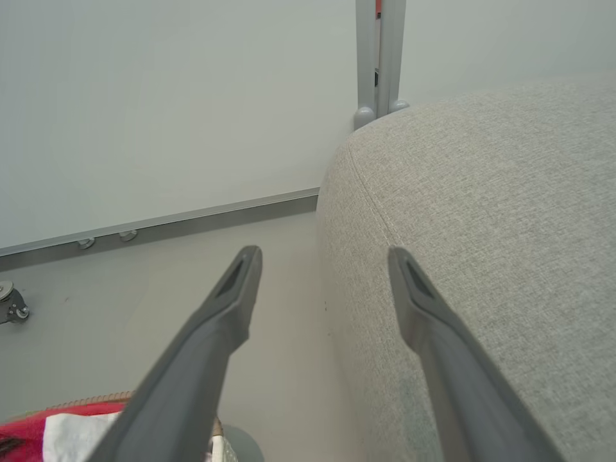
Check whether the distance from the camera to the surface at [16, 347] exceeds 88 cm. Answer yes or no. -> no
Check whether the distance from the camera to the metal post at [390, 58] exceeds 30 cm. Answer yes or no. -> yes
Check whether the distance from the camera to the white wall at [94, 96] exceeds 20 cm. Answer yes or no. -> yes
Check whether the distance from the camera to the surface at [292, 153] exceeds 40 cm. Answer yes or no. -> yes
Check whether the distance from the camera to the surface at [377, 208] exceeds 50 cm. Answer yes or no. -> no
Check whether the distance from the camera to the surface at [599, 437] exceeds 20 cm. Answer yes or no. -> no
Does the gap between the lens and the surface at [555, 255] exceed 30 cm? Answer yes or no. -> no
